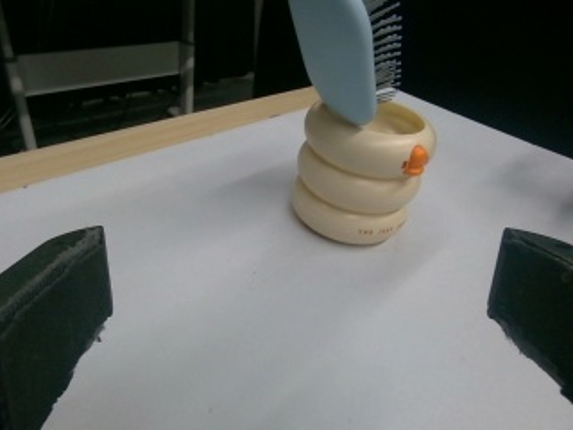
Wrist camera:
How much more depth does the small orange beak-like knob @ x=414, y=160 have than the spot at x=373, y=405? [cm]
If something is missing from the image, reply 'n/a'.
5.7 centimetres
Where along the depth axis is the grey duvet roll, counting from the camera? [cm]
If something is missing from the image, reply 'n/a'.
n/a
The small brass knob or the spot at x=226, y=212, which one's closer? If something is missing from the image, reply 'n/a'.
n/a
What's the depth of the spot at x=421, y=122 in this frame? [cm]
31.0 centimetres
